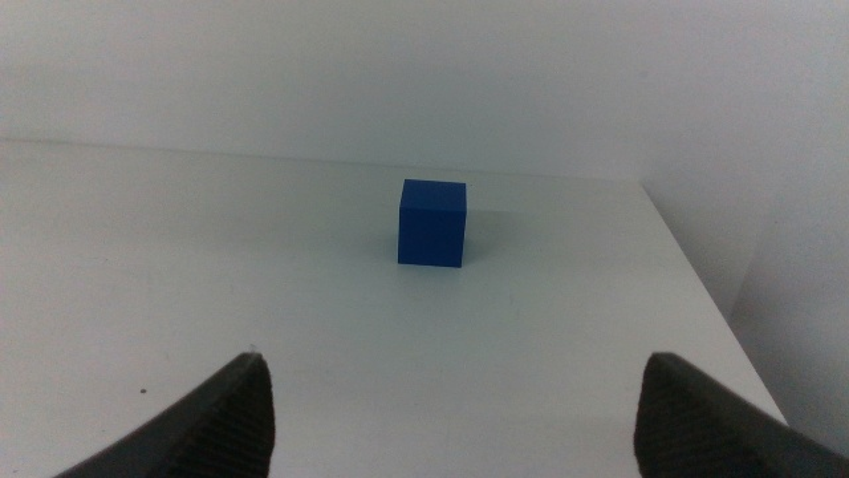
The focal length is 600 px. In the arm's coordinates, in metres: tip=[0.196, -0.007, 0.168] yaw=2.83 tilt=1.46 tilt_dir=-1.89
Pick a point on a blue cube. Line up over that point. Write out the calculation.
Blue cube: pixel (434, 222)
Where the gripper would land: below the picture
Error right in the picture ≈ 0.005 m
Error up in the picture ≈ 0.323 m
Picture right, in the arm's axes = (cos(yaw), sin(yaw)) = (cos(2.83), sin(2.83)) = (-0.952, 0.307)
Picture up, in the arm's axes = (-sin(yaw), cos(yaw)) = (-0.307, -0.952)
Move = error right × picture right + error up × picture up = 0.005 × (-0.952, 0.307) + 0.323 × (-0.307, -0.952) = (-0.104, -0.306) m
New position = tip + move = (0.196, -0.007) + (-0.104, -0.306) = (0.092, -0.313) m
Distance to move = √((-0.104)² + (-0.306)²) = 0.323 m
Already lined up (within 0.02 m)? 0.323 ≥ 0.02, so no
